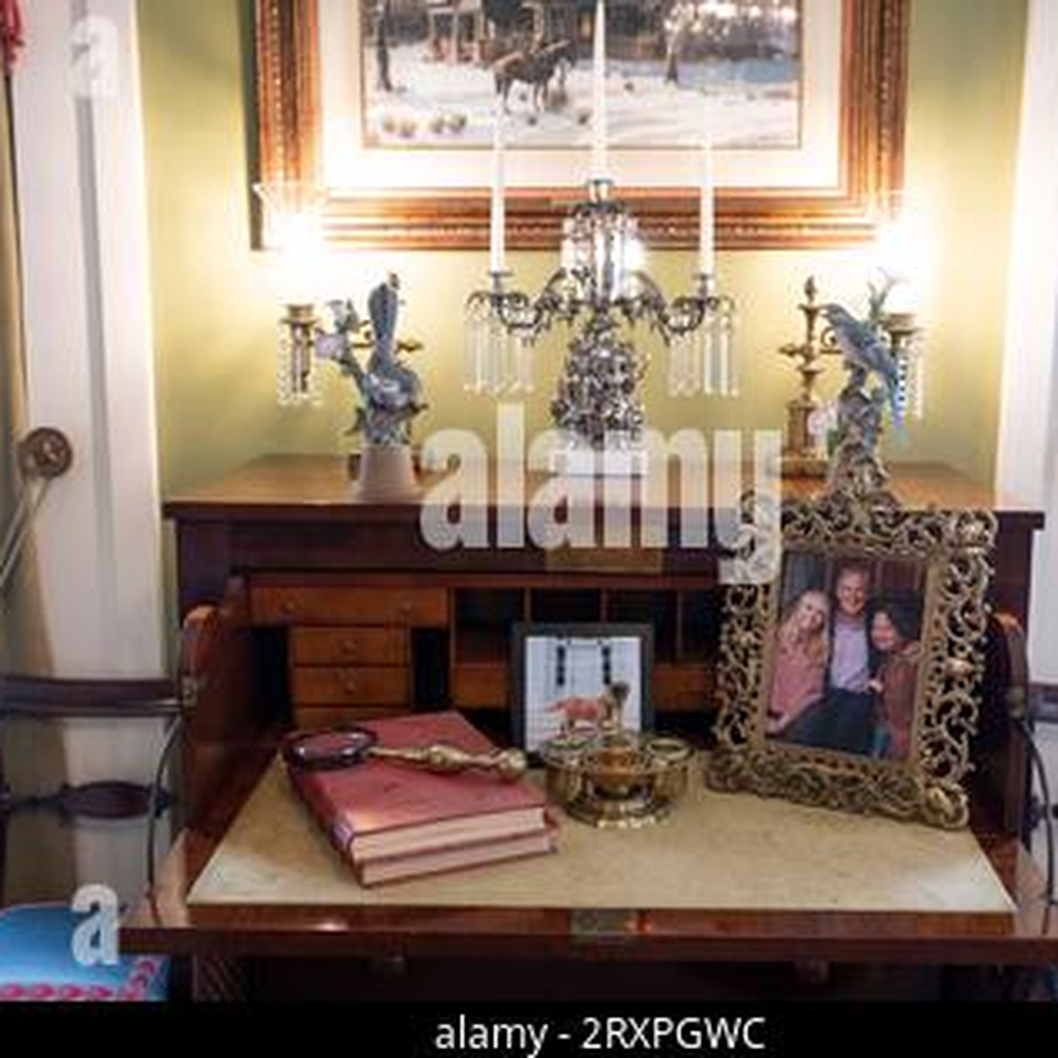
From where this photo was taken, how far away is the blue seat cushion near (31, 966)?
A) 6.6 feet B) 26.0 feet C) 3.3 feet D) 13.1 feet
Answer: A)
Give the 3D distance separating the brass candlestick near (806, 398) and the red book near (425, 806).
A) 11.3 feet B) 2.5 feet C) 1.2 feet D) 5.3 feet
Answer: B)
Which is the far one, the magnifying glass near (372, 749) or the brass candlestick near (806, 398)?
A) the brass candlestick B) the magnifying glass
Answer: A)
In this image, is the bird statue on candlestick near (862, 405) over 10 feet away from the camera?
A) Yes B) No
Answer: B)
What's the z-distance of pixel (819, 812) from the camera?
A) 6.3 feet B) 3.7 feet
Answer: A)
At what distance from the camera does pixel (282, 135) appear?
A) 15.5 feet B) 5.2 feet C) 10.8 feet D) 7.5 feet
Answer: D)
